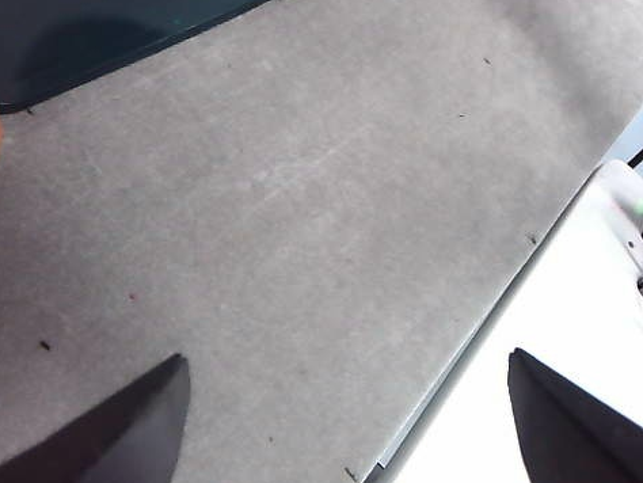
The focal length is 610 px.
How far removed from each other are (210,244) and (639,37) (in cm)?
53.3

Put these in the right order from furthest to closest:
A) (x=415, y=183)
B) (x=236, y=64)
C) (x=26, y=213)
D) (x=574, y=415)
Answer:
(x=415, y=183), (x=236, y=64), (x=26, y=213), (x=574, y=415)

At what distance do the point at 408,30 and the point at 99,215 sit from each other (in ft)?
0.93

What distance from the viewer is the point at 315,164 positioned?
386mm

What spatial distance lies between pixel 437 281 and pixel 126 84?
0.720 ft

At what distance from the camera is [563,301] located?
0.43 meters

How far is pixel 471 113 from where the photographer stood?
46.8 cm

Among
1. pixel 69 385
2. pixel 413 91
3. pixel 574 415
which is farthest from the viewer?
pixel 413 91

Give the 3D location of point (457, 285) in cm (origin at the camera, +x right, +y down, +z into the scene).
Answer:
(8.8, 2.9, 39.5)

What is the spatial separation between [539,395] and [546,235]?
1.243 feet

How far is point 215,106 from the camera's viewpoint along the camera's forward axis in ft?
1.22

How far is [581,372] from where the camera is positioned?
41.1cm

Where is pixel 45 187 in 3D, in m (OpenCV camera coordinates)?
(-0.135, -0.027, 0.311)

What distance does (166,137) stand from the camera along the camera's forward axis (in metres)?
0.35

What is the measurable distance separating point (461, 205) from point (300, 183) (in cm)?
12.2

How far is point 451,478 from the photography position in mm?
341

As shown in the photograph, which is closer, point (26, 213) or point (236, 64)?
point (26, 213)

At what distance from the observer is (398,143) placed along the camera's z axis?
423mm

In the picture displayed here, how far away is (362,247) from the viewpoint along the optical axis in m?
0.38

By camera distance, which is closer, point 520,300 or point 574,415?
point 574,415

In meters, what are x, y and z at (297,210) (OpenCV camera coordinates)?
(-0.014, -0.018, 0.367)
